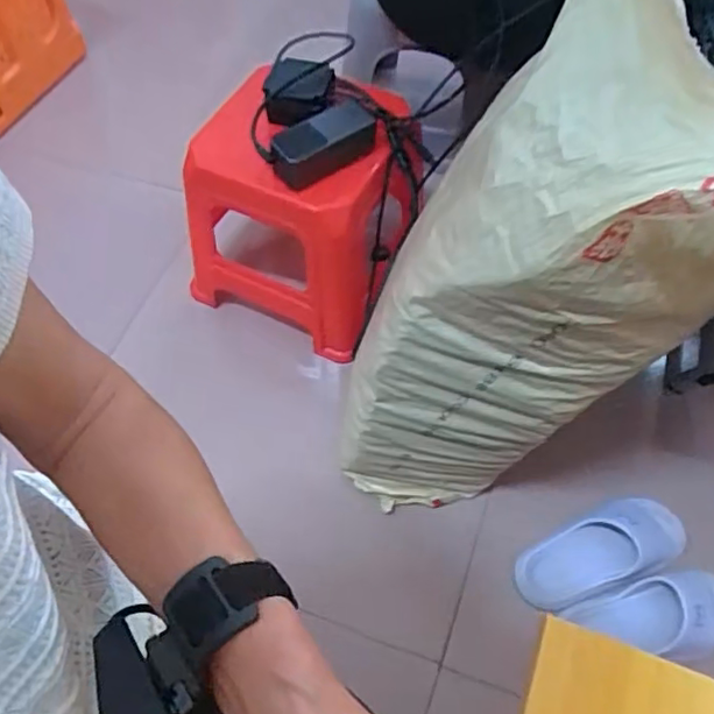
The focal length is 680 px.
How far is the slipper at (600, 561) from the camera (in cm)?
86.2
